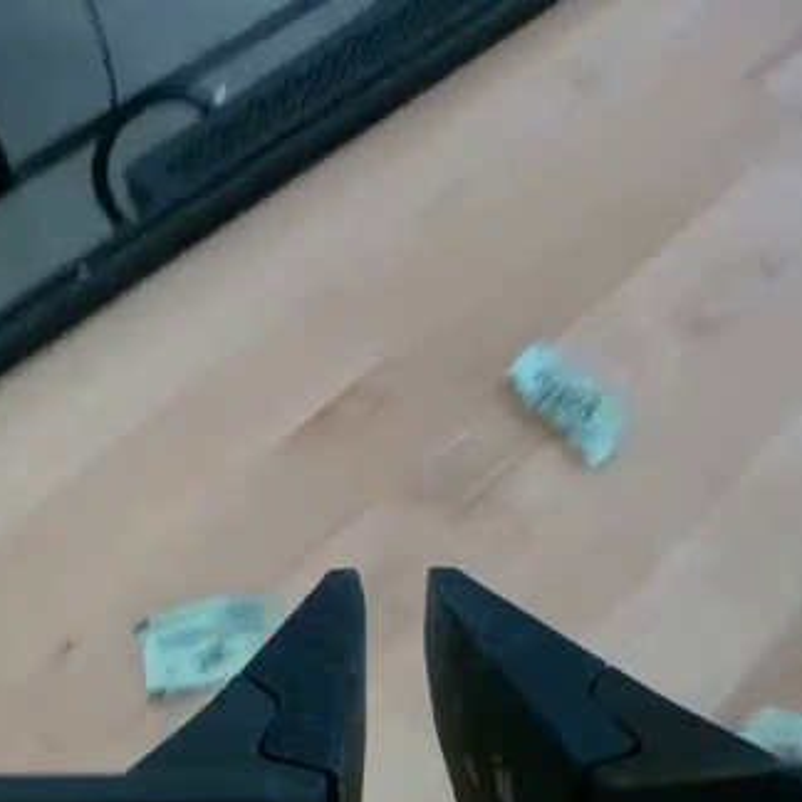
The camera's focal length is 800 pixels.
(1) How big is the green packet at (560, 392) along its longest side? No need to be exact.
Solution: I'd guess 6 cm.
